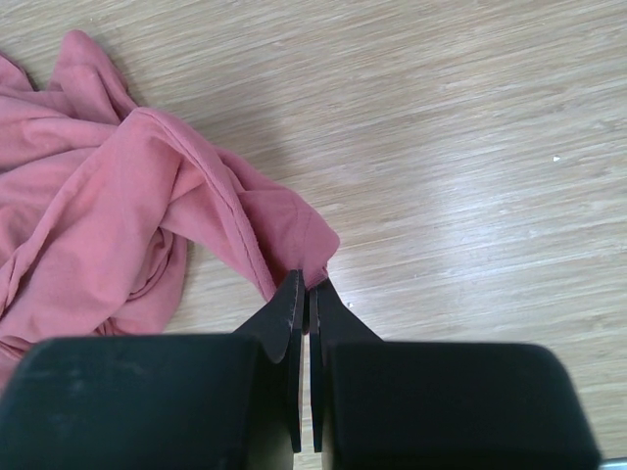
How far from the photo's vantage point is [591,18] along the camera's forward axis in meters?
0.261

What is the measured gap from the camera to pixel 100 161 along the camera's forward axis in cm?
24.8

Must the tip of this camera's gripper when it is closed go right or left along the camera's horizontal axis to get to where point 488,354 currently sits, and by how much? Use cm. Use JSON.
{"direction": "right", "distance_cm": 1.8}

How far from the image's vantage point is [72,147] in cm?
29.8

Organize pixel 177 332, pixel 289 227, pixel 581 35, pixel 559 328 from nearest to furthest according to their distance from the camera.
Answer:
pixel 289 227 → pixel 581 35 → pixel 559 328 → pixel 177 332

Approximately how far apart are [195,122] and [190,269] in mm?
120

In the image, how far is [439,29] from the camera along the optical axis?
0.897ft

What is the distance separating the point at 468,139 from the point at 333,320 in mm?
235

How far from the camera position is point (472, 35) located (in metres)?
0.271

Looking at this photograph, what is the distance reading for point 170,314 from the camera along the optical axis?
0.317 m

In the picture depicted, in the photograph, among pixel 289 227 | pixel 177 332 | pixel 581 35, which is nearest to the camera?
pixel 289 227

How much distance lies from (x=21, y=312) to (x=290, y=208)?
24.1cm

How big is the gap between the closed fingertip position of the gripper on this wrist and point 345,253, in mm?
157

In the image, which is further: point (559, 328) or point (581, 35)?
point (559, 328)

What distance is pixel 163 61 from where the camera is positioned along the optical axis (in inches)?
11.81

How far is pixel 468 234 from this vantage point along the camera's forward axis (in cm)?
29.1

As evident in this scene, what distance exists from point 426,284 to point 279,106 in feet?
0.587

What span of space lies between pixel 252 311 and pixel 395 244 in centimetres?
13.0

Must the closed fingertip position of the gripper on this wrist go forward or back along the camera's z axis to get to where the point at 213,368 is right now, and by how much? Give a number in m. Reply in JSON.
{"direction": "back", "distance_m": 0.116}

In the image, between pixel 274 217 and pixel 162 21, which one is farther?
pixel 162 21

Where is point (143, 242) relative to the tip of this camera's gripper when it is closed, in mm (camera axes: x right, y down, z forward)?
(-109, -13, 100)

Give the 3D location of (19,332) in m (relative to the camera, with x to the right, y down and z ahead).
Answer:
(-0.216, 0.072, 0.278)

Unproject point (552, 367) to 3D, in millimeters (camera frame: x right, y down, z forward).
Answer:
(21, 12, 34)

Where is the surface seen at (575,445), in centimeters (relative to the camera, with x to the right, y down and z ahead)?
(2.0, 1.6, 2.9)

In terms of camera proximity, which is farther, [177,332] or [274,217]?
[177,332]

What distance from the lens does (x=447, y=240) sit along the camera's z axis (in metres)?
0.293

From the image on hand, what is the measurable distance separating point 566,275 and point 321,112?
22.3 centimetres
